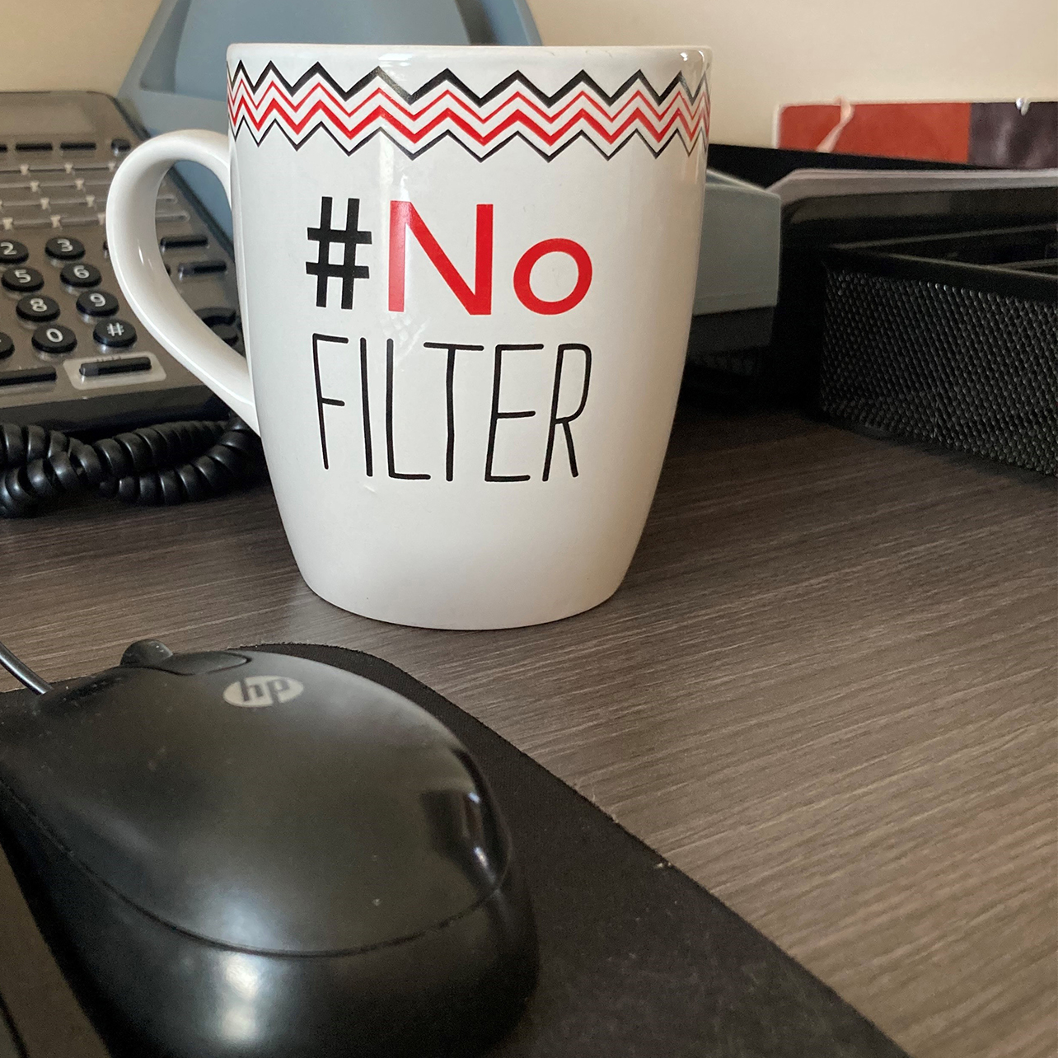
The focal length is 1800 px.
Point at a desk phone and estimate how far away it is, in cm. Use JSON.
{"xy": [38, 253], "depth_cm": 50.7}
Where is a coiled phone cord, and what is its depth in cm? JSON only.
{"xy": [67, 464], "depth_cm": 45.9}
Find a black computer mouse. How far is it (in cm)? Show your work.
Location: (273, 873)
Edge pixels: (30, 723), (512, 1019)
Apparent size = sqrt((512 - 30)**2 + (1019 - 723)**2) = 566 px
True size ~ 8.3 cm
Depth = focal length * true size / apparent size = 1800 * 8.3 / 566 = 26.4 cm
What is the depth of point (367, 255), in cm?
36.9
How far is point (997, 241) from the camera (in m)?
0.577
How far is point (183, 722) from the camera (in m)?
0.286
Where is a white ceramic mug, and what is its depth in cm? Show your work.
Location: (447, 307)
Edge pixels: (405, 50), (498, 626)
Apparent size = sqrt((498 - 405)**2 + (626 - 50)**2) = 583 px
True size ~ 12.2 cm
Depth = focal length * true size / apparent size = 1800 * 12.2 / 583 = 37.7 cm
